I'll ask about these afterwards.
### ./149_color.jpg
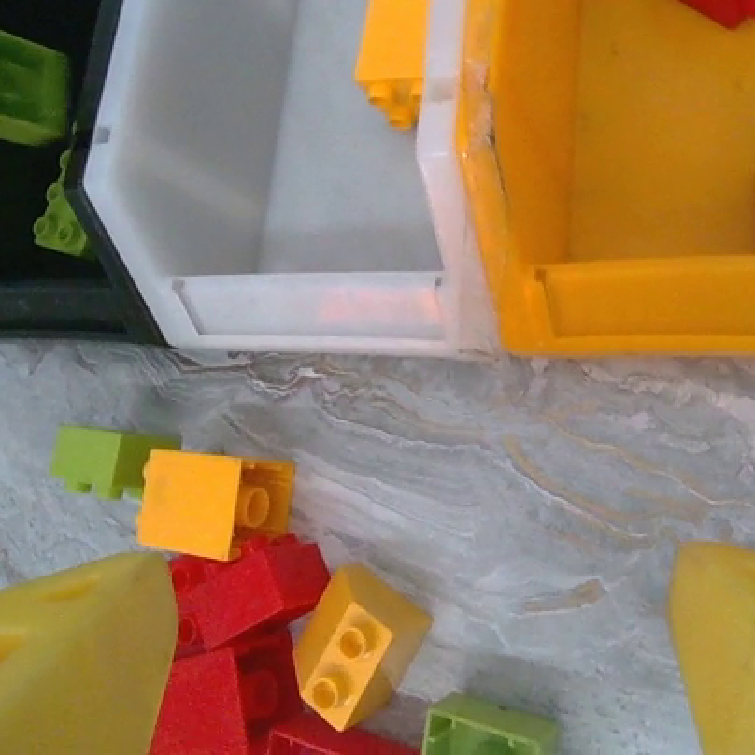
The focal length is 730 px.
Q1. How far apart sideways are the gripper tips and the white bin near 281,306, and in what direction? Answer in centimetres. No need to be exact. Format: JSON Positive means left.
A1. {"left_cm": 4}

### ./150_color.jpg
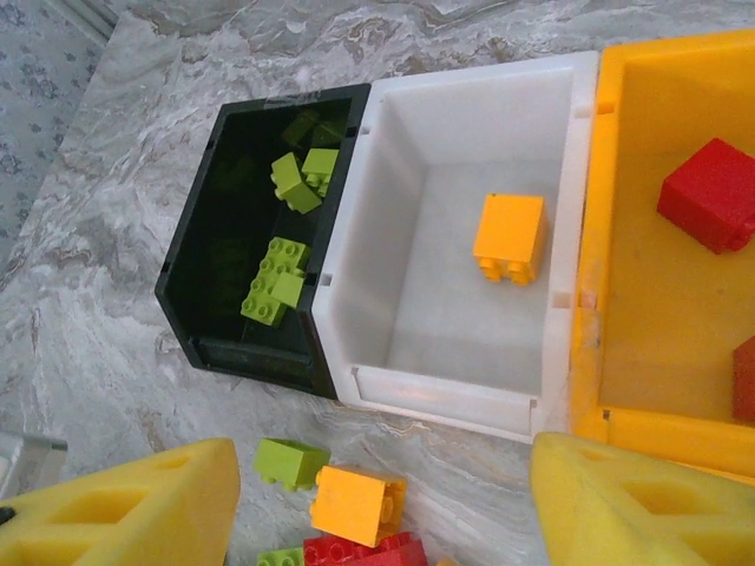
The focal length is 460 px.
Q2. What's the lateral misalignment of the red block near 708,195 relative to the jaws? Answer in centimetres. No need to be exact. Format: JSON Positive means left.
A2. {"left_cm": -15}

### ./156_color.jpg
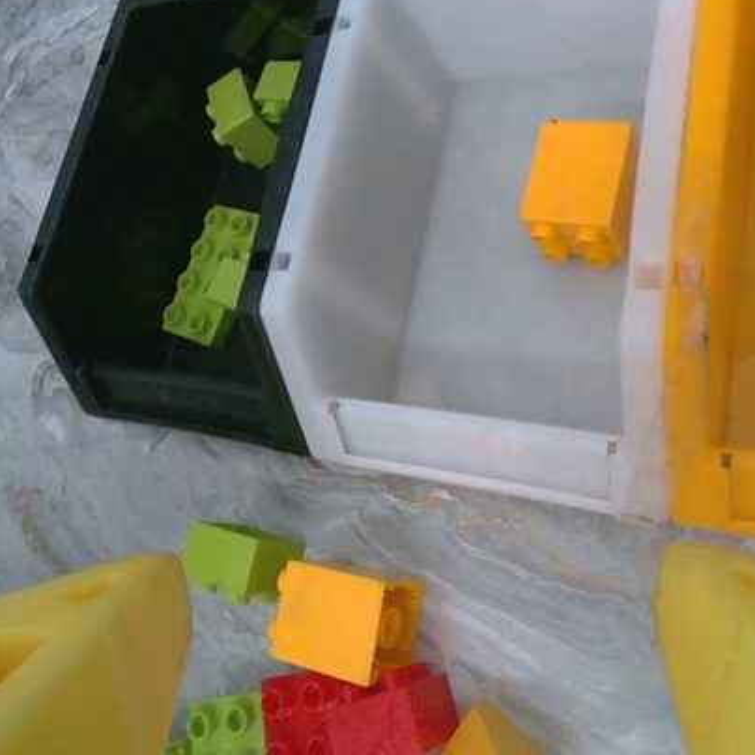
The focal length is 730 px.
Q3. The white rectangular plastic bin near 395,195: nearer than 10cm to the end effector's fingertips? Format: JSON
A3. {"result": false}

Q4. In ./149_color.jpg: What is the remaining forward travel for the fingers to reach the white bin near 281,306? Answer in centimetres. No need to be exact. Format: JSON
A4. {"result_cm": 14}

